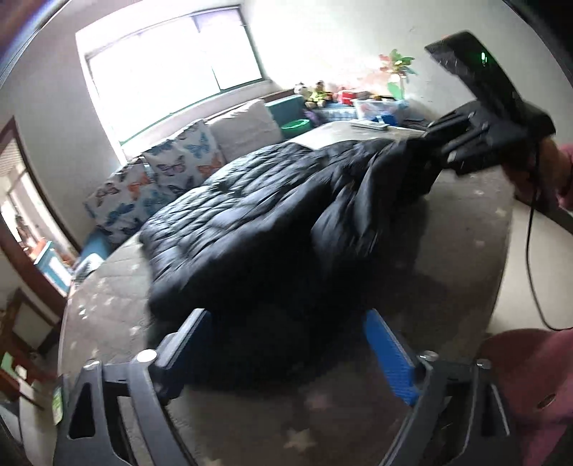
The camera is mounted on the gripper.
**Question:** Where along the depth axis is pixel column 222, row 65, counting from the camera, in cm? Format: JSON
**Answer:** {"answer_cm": 195.6}

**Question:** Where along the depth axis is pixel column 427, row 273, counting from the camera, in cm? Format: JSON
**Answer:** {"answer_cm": 18.4}

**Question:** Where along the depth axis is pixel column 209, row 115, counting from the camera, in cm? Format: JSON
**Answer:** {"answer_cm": 202.4}

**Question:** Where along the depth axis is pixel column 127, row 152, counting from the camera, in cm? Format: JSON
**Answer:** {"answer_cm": 167.4}

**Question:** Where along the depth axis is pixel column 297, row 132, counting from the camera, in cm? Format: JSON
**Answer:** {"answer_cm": 177.6}

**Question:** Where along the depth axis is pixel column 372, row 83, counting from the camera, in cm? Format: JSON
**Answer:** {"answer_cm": 138.4}

